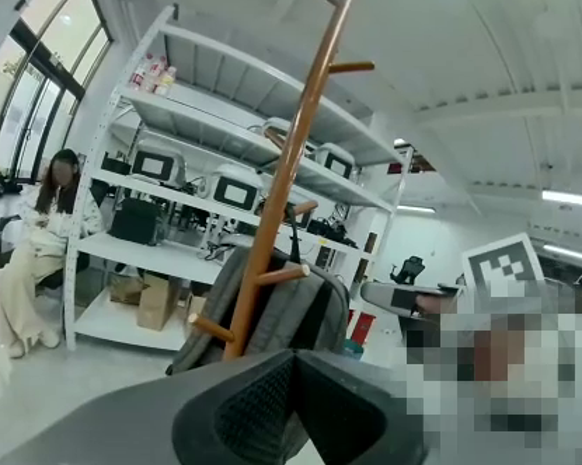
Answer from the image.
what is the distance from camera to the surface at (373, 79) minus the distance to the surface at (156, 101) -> The surface at (373, 79) is farther by 44.4 in.
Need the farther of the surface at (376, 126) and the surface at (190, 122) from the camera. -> The surface at (376, 126) sits farther back.
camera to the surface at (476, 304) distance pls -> Depth: 5.4 in.
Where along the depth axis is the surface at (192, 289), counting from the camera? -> Roughly 46.2 in from the viewpoint.
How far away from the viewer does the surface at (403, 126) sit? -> It's roughly 88.2 in from the lens.
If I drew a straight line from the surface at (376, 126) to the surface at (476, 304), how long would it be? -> They're about 98.8 in apart.
